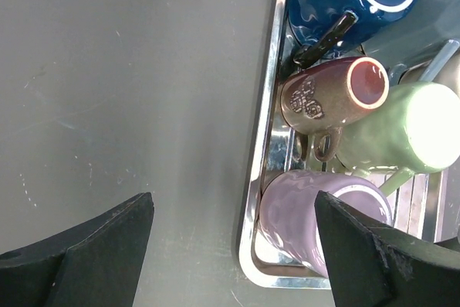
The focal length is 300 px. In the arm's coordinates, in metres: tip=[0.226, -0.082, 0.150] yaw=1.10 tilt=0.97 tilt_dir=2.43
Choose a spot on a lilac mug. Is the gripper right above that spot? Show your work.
Lilac mug: at (287, 216)
Where the gripper would land: (185, 190)
Error right in the picture ≈ 0.076 m
Error up in the picture ≈ -0.021 m
Picture right, in the arm's axes = (cos(yaw), sin(yaw)) = (cos(1.10), sin(1.10)) = (0.454, 0.891)
Picture up, in the arm's axes = (-sin(yaw), cos(yaw)) = (-0.891, 0.454)
Move = error right * picture right + error up * picture up = 0.076 * (0.454, 0.891) + (-0.021) * (-0.891, 0.454) = (0.053, 0.058) m
New position = tip + move = (0.226, -0.082) + (0.053, 0.058) = (0.279, -0.024) m
Length of the move = sqrt(0.053^2 + 0.058^2) = 0.079 m
Lined up (within 0.02 m)? 0.079 >= 0.02, so no
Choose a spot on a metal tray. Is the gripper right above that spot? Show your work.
Metal tray: at (281, 151)
Where the gripper would land: (185, 190)
Error right in the picture ≈ 0.097 m
Error up in the picture ≈ 0.038 m
Picture right, in the arm's axes = (cos(yaw), sin(yaw)) = (cos(1.10), sin(1.10)) = (0.454, 0.891)
Picture up, in the arm's axes = (-sin(yaw), cos(yaw)) = (-0.891, 0.454)
Move = error right * picture right + error up * picture up = 0.097 * (0.454, 0.891) + 0.038 * (-0.891, 0.454) = (0.010, 0.104) m
New position = tip + move = (0.226, -0.082) + (0.010, 0.104) = (0.236, 0.022) m
Length of the move = sqrt(0.010^2 + 0.104^2) = 0.104 m
Lined up (within 0.02 m)? 0.104 >= 0.02, so no
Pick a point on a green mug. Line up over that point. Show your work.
Green mug: at (414, 135)
Where the gripper would land: (185, 190)
Error right in the picture ≈ 0.173 m
Error up in the picture ≈ 0.046 m
Picture right, in the arm's axes = (cos(yaw), sin(yaw)) = (cos(1.10), sin(1.10)) = (0.454, 0.891)
Picture up, in the arm's axes = (-sin(yaw), cos(yaw)) = (-0.891, 0.454)
Move = error right * picture right + error up * picture up = 0.173 * (0.454, 0.891) + 0.046 * (-0.891, 0.454) = (0.038, 0.175) m
New position = tip + move = (0.226, -0.082) + (0.038, 0.175) = (0.264, 0.093) m
Length of the move = sqrt(0.038^2 + 0.175^2) = 0.179 m
Lined up before the move (within 0.02 m)? 0.179 >= 0.02, so no
